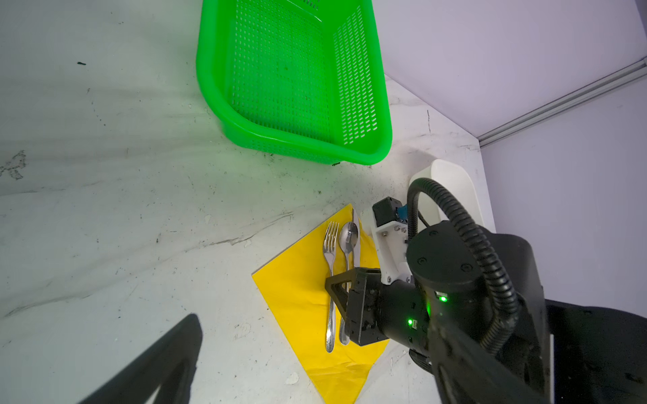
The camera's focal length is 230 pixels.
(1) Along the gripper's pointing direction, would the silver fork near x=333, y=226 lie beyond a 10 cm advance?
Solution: Yep
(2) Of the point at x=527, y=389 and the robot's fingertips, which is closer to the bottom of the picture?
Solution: The point at x=527, y=389
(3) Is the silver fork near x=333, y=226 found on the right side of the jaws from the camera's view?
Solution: Yep
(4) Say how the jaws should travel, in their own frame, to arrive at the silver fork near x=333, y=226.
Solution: Right: 2.9 cm, down: 11.1 cm, forward: 24.5 cm
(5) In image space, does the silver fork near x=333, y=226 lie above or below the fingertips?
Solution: Above
